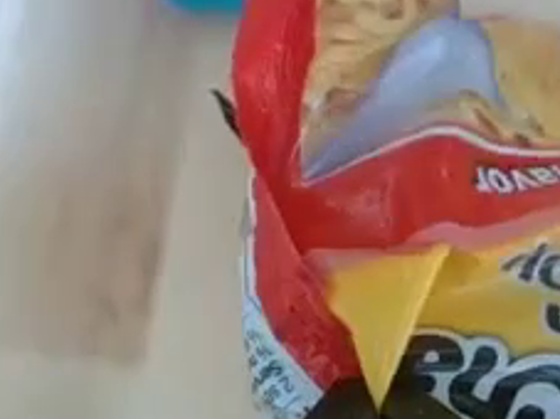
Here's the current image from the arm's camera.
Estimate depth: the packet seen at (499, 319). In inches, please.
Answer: About 4.2 in.
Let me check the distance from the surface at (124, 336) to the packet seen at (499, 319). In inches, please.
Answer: About 4.0 in.
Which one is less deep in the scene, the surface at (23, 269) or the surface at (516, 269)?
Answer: The surface at (516, 269).
